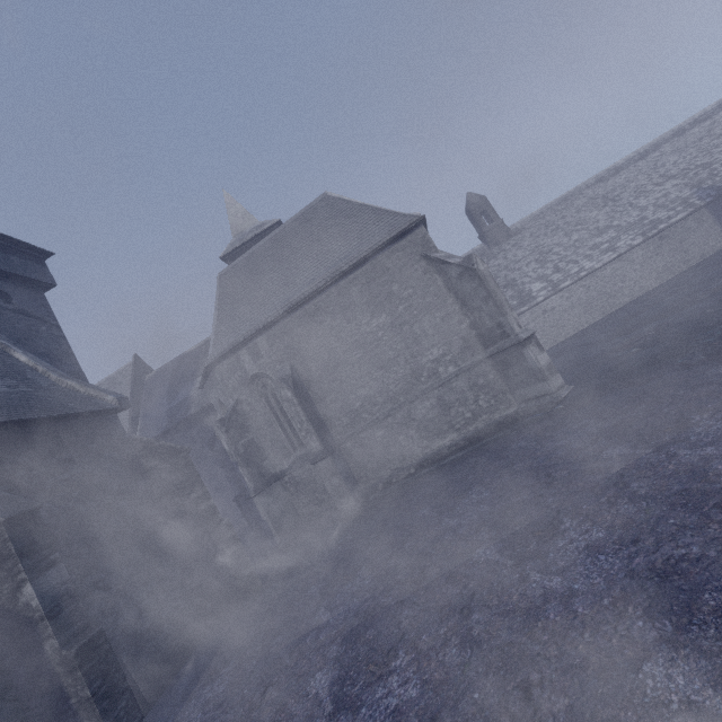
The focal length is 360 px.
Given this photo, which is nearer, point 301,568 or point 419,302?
point 301,568

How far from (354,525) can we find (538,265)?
2167 centimetres

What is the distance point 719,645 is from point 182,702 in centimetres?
909

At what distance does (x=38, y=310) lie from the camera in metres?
13.9

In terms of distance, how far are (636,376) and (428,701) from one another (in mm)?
9872

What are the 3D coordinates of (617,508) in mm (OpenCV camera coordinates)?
(3963, 2273, 5574)

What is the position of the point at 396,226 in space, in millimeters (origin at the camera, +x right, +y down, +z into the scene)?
(1263, -4791, 12828)

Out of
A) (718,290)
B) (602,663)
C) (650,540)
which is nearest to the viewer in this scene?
(602,663)

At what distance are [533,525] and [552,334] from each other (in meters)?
19.2

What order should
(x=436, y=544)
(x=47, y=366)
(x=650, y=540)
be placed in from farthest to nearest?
(x=47, y=366), (x=436, y=544), (x=650, y=540)

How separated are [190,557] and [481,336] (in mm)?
11288

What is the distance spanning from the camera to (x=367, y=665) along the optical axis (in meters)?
5.40

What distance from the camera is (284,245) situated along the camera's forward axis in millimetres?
16250

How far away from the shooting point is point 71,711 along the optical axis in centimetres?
593

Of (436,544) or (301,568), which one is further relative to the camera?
(301,568)

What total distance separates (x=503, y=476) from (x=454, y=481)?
73.5 inches

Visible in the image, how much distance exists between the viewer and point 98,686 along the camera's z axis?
19.9ft

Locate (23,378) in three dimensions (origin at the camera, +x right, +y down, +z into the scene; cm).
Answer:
(-970, 50, 1037)

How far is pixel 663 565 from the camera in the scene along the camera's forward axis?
4223mm

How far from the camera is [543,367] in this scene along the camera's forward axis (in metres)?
10.9

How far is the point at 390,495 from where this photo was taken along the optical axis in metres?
12.4

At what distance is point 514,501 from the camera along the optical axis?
748 cm

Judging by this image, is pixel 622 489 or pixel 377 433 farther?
pixel 377 433
